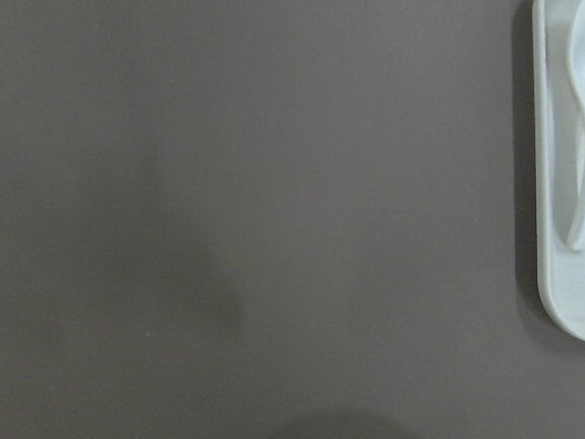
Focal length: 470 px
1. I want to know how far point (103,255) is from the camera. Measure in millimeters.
223 mm
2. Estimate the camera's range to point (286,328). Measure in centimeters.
23.3 cm
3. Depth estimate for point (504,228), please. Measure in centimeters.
25.3 cm
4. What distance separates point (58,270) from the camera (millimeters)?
221 mm
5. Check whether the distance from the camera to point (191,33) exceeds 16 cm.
yes
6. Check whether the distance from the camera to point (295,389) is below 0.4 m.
yes
